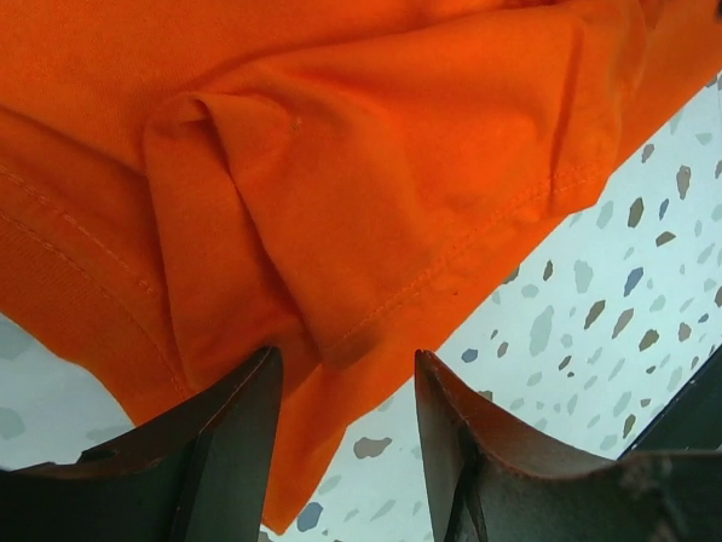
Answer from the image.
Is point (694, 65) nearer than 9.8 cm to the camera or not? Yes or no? No.
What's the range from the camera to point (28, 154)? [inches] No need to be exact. 5 in.
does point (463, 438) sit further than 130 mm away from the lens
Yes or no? No.
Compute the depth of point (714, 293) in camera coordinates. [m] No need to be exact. 0.31 m.
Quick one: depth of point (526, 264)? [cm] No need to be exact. 22 cm.
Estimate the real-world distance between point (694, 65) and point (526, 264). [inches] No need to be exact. 5 in.
